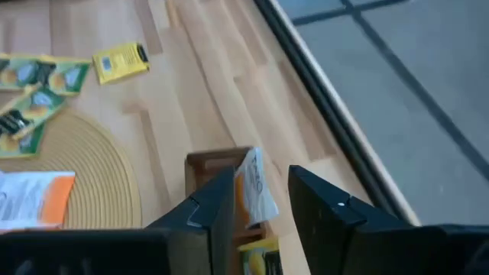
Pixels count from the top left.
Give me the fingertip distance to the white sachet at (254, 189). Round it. Approximately 13 cm.
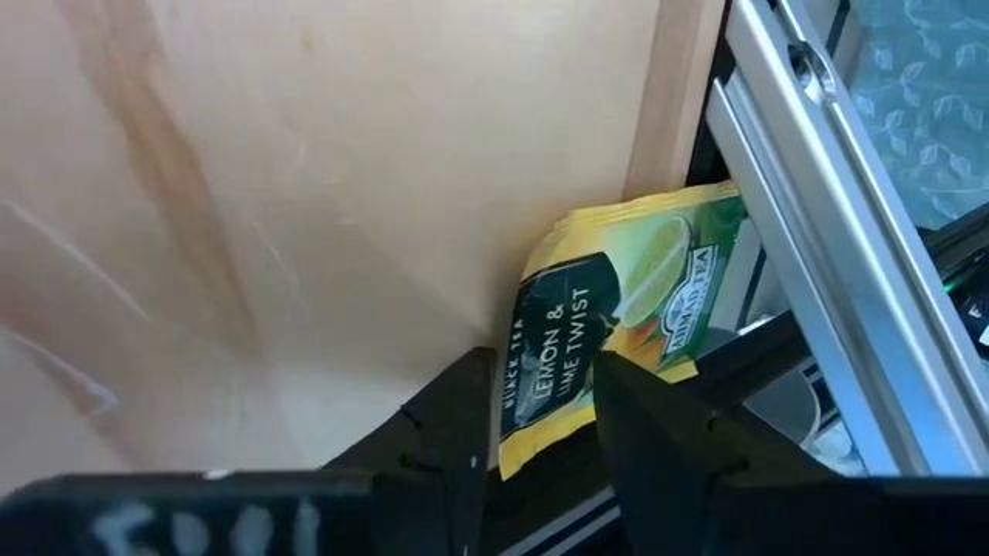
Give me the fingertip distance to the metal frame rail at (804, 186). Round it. Approximately 7 cm.
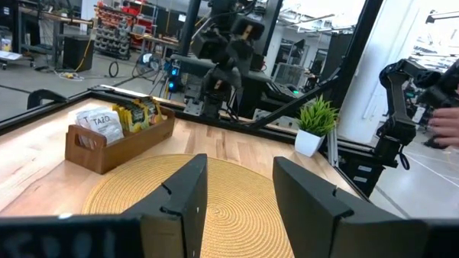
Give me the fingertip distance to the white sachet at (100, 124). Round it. Approximately 32 cm.
